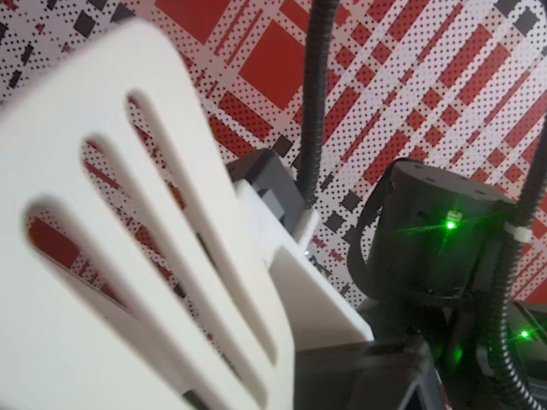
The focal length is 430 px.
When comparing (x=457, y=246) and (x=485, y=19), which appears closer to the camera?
(x=457, y=246)

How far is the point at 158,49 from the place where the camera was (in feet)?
0.228

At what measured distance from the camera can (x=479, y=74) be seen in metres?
0.496

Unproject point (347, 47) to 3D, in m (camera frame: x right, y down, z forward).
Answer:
(0.089, -0.169, 0.507)

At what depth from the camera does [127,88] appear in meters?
0.064

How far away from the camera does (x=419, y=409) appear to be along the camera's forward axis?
0.133 meters

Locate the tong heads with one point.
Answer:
[89, 279]

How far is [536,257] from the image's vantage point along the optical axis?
1.807 ft

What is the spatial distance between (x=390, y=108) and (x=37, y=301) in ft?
1.684

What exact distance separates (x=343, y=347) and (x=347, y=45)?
408mm

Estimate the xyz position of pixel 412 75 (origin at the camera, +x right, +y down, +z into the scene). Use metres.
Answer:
(0.166, -0.142, 0.506)

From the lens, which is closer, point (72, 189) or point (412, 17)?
point (72, 189)

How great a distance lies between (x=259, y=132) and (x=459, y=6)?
264 mm

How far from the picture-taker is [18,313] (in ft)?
0.151

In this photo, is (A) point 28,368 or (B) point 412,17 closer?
(A) point 28,368

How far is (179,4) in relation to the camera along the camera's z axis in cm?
51.6

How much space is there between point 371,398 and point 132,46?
11.6 centimetres

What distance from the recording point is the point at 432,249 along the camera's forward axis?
198mm
